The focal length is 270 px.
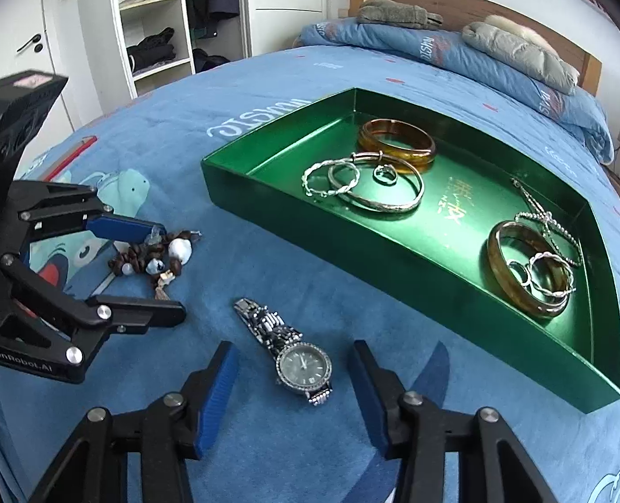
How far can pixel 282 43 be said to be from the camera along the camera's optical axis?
1.269 metres

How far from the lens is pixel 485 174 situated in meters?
0.218

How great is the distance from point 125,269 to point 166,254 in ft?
0.107

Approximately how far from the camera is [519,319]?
0.290 feet

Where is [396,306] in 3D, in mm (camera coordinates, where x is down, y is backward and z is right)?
(26, -127, 43)

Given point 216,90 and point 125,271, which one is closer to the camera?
point 125,271

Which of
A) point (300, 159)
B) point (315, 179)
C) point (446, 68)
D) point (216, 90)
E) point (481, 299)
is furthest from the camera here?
point (446, 68)

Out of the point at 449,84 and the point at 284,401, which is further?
the point at 449,84

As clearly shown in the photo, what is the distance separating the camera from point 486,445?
47 mm

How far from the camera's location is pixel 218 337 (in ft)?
0.394

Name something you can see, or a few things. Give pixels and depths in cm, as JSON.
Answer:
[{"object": "wristwatch", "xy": [293, 353], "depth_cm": 10.9}]

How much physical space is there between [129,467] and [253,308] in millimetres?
105

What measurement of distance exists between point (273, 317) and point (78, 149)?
49.2cm

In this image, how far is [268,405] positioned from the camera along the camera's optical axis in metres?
0.099

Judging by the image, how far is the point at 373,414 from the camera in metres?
0.074

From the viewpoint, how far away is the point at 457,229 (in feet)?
0.541

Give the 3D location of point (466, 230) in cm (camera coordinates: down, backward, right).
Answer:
(-1.6, -16.5, 10.8)

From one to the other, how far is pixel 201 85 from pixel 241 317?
565 millimetres
